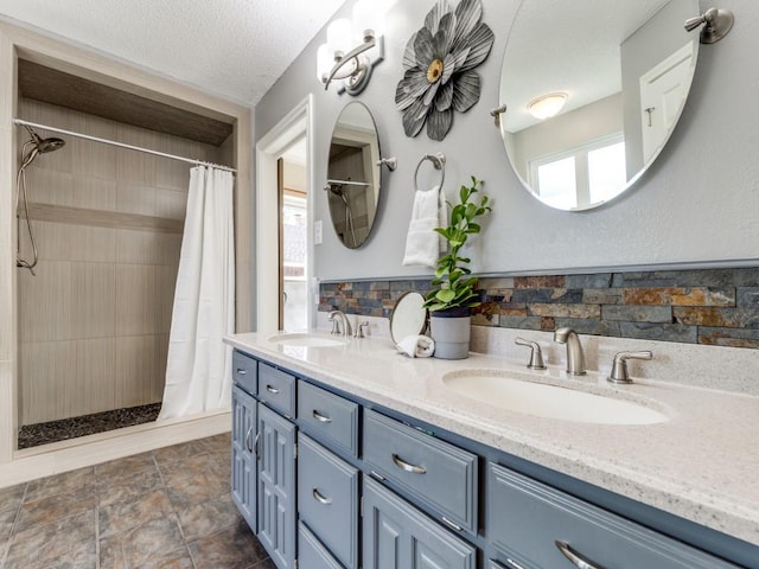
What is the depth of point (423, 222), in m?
1.251
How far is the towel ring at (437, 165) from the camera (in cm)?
128.8
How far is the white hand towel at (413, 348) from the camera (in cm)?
108.9
